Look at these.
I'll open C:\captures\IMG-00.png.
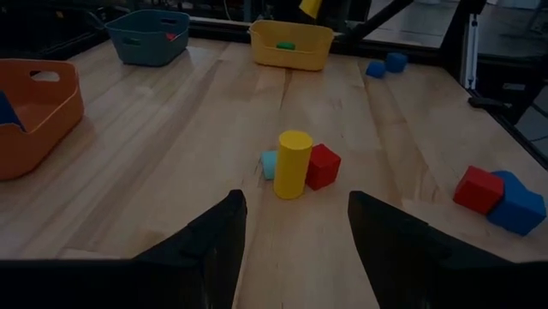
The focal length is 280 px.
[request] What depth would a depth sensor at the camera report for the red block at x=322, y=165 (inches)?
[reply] 10.1 inches
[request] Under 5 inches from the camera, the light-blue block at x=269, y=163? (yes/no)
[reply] no
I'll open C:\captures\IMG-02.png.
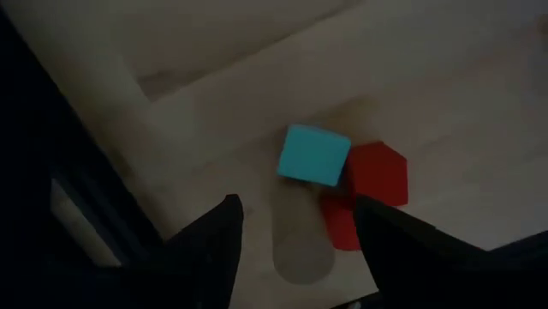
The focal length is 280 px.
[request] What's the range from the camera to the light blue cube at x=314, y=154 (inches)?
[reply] 6.2 inches
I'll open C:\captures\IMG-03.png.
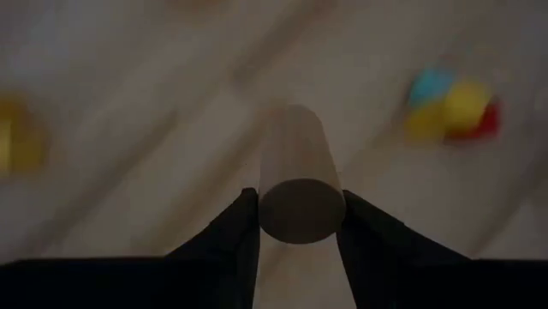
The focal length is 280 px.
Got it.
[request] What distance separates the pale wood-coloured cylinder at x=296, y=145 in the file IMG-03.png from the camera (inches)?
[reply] 4.1 inches
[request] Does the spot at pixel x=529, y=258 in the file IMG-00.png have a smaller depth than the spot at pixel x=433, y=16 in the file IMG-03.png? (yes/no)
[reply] yes
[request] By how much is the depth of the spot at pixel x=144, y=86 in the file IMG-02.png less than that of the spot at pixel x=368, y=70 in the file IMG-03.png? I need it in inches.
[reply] 3.8 inches
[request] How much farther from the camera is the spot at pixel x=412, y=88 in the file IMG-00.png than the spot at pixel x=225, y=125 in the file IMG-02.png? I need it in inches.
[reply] 13.0 inches
